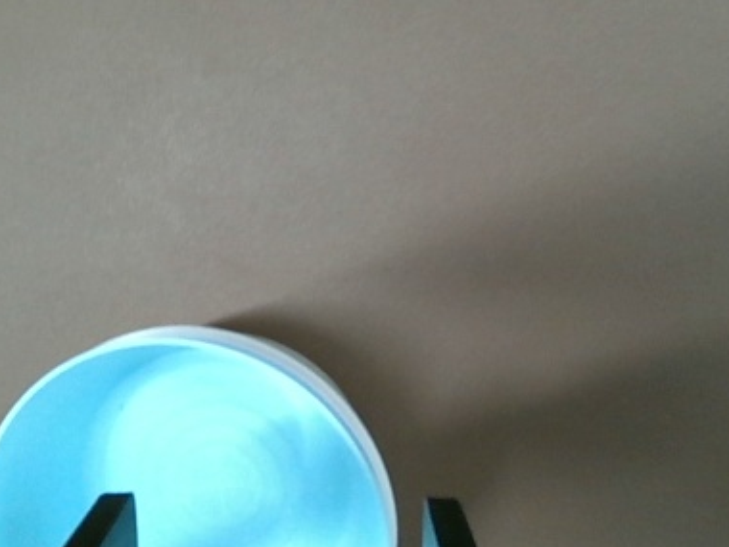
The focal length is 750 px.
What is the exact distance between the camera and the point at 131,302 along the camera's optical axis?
0.256 meters

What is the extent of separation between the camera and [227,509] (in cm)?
23.4

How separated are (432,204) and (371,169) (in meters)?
0.023

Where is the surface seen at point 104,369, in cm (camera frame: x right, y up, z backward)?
(-7.5, -2.7, -21.0)

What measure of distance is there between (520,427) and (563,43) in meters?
0.124

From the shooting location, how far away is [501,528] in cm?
25.2

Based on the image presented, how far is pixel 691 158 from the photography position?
23.4cm

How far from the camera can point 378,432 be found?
25.2 centimetres

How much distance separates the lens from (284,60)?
242mm

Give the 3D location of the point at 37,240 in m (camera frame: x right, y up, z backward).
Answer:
(-0.116, 0.012, -0.257)

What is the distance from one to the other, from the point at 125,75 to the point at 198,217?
5.4 cm

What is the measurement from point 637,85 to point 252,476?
0.564 ft

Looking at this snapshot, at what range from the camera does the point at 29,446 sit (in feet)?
0.661

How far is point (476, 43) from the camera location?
236mm

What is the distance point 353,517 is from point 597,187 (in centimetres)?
12.8

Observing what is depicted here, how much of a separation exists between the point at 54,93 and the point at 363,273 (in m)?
0.124

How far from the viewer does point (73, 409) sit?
0.215 meters

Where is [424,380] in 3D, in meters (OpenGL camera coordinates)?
(0.020, -0.036, -0.249)
